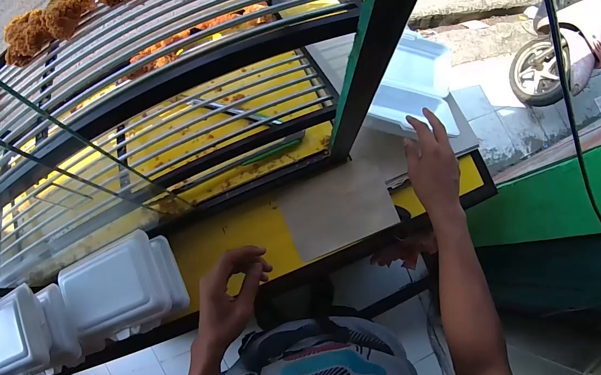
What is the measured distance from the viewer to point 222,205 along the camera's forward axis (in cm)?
55.5

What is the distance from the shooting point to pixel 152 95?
24.2 centimetres

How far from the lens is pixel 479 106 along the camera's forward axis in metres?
1.605

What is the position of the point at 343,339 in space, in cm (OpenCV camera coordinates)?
(5.9, 21.2, 43.1)

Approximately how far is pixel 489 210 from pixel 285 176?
21.81 inches

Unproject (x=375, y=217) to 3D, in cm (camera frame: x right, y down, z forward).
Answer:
(12.3, 4.8, 54.2)

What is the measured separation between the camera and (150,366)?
3.846 feet

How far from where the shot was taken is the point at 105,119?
0.774 feet

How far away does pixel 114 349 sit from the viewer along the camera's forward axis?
0.466 metres

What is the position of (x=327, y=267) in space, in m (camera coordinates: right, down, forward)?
(0.045, 0.135, 0.554)

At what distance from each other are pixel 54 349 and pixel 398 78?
0.761 m

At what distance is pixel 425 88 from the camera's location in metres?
0.592

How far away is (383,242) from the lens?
1.829 ft

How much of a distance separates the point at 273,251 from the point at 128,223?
0.259 m

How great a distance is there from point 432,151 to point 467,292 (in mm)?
189

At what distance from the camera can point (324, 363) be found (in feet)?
1.087
